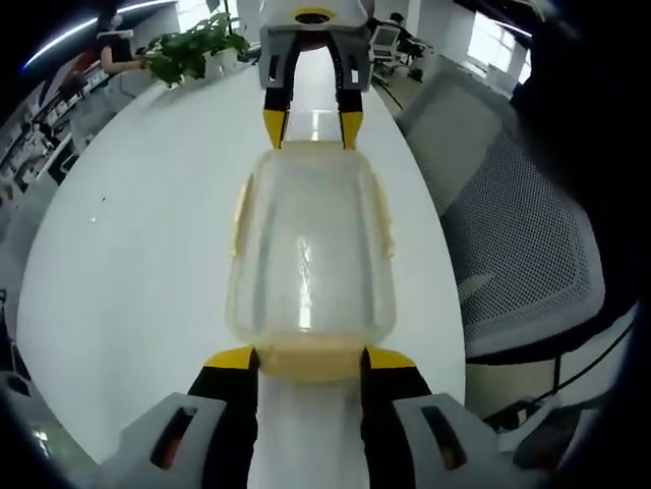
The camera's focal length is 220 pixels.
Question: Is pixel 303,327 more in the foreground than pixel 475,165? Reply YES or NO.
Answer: YES

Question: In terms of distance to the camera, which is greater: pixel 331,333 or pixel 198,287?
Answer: Pixel 198,287 lies farther out.

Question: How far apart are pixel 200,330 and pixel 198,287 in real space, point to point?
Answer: Approximately 4.6 cm.

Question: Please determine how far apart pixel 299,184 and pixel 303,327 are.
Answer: About 13.8 cm apart.

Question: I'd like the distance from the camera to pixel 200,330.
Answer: Roughly 18.1 cm from the viewpoint.

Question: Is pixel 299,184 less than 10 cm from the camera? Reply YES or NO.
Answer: NO

